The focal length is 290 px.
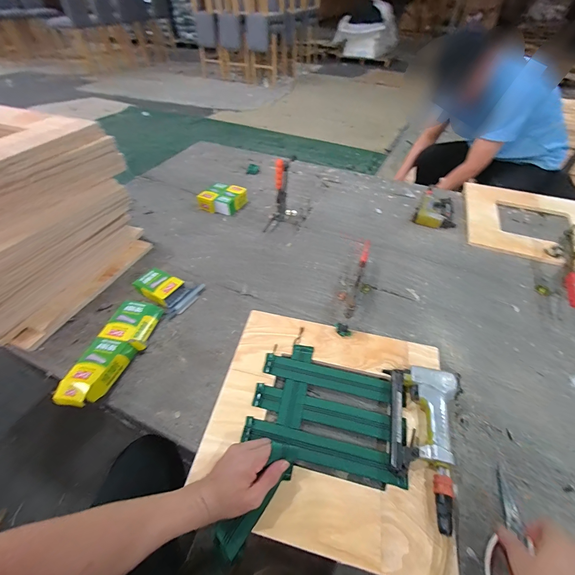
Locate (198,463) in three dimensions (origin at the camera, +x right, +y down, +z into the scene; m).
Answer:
(-0.152, 0.299, 0.485)

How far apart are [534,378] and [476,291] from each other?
0.830 ft

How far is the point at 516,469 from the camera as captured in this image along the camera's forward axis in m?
0.50

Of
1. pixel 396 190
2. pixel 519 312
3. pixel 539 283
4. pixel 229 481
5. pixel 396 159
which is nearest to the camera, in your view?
pixel 229 481

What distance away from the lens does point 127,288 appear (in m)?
0.79

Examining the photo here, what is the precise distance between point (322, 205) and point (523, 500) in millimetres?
938

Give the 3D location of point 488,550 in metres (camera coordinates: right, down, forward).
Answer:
(0.296, 0.387, 0.419)

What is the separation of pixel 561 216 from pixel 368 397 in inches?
38.95

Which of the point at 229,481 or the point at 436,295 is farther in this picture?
the point at 436,295

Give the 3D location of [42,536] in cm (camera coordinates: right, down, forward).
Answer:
(-25.1, 25.5, 29.2)

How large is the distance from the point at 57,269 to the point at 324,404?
68.0 cm

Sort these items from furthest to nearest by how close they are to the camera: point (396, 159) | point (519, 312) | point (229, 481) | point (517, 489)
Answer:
point (396, 159), point (519, 312), point (517, 489), point (229, 481)

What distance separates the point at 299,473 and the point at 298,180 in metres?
1.03

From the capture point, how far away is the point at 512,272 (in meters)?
0.84

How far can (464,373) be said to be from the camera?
0.61 meters

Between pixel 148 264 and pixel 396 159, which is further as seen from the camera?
pixel 396 159

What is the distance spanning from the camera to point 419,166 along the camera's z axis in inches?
59.69

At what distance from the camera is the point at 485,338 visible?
67.2 centimetres

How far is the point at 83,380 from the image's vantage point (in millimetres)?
556

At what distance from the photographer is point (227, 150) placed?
135.5 centimetres

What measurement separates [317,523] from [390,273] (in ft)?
2.02

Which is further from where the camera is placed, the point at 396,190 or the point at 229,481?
the point at 396,190

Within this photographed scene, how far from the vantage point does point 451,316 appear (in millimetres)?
720
